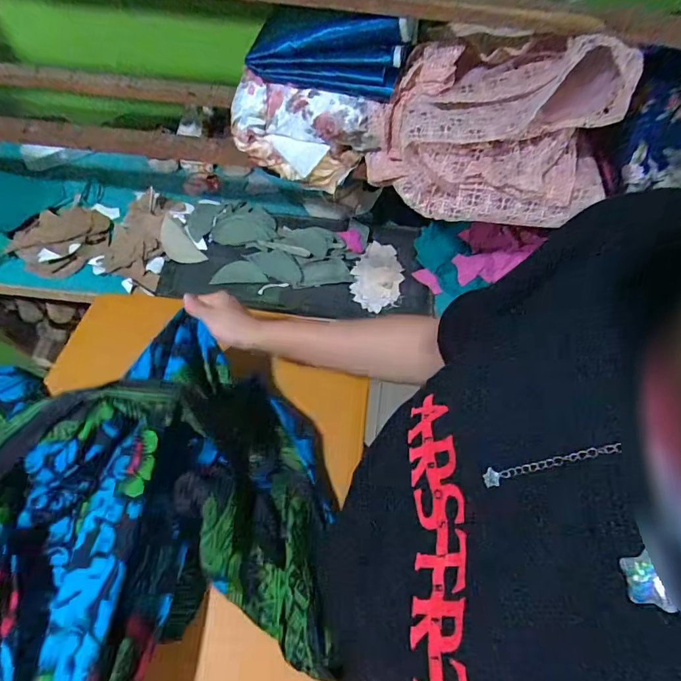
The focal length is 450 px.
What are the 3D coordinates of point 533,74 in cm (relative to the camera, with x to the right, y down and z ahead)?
(24.5, -33.7, 57.7)

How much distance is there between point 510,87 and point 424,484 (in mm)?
548

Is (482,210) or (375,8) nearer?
(375,8)

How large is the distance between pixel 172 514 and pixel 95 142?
578 mm

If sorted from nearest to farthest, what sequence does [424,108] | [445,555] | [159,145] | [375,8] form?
[445,555], [375,8], [424,108], [159,145]

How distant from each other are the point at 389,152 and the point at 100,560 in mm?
590

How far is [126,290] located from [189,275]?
0.117m

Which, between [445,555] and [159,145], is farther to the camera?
[159,145]

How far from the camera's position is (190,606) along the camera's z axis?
52.6 cm

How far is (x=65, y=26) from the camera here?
0.880 metres

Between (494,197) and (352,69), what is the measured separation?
0.819 ft

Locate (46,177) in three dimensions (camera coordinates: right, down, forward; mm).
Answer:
(-655, -363, 1011)

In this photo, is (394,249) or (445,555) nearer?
(445,555)

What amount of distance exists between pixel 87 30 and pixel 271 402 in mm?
835

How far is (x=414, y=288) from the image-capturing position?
0.880 meters

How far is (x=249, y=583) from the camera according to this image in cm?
53.2

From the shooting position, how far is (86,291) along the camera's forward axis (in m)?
0.879

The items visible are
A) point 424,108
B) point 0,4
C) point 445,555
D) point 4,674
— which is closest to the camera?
point 445,555

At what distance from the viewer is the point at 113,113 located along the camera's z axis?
102.5 centimetres

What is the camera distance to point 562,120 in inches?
22.19

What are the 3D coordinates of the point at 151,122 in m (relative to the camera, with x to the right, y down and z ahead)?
(-0.434, -0.499, 1.042)

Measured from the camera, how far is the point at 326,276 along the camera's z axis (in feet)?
2.890

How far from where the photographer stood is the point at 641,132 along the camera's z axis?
2.050 feet
